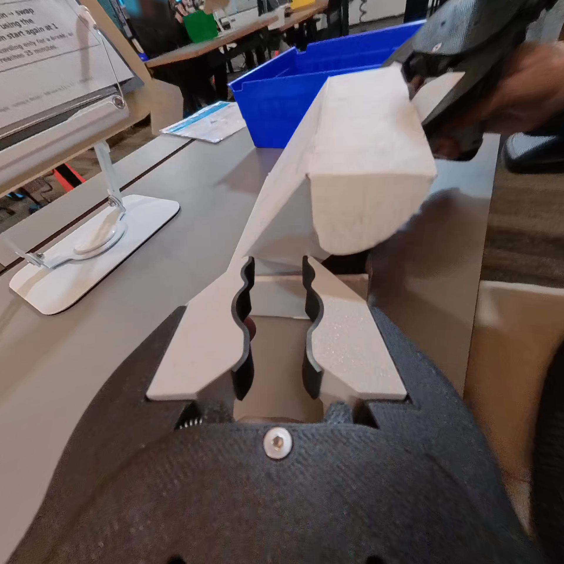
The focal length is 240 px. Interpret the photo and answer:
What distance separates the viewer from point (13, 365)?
242 millimetres

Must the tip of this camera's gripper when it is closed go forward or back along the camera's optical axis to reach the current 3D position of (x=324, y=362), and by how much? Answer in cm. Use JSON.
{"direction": "back", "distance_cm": 8.1}

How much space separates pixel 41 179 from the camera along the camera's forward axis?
3.190 m

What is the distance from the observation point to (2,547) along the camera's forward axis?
0.483 ft

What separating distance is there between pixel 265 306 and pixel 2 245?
1.824 ft

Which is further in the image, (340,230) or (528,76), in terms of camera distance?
(528,76)

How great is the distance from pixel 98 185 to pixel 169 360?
62.3cm

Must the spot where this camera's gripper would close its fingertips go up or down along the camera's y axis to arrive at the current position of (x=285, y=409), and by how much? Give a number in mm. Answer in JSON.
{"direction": "down", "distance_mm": 102}

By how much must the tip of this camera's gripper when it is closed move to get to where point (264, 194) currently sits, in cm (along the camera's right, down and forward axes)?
(-1.2, -4.7, 1.4)

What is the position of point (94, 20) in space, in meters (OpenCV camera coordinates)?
(-0.201, -0.280, 0.254)

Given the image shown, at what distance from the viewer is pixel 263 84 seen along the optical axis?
35.0cm

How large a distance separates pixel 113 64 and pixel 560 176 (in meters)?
1.924

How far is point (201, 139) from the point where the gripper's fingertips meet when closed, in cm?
55.4

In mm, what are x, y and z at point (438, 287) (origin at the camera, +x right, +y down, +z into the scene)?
(129, 5, 194)

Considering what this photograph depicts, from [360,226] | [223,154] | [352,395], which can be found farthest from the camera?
[223,154]

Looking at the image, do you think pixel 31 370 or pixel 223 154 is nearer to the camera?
pixel 31 370

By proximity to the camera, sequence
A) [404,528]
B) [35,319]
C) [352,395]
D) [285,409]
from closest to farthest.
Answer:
[404,528]
[352,395]
[285,409]
[35,319]

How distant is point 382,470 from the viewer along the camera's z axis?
0.046 m

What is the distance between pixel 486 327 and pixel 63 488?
12.41 inches

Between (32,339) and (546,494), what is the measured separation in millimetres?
459

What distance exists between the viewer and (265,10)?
3034 millimetres

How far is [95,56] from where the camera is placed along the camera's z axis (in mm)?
250

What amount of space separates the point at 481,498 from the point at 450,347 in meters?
0.141

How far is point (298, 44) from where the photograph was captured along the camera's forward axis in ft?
10.037

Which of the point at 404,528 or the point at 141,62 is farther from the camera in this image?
the point at 141,62

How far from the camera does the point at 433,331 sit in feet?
0.568

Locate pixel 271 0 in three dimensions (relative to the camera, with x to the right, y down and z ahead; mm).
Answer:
(-116, -3046, 2563)
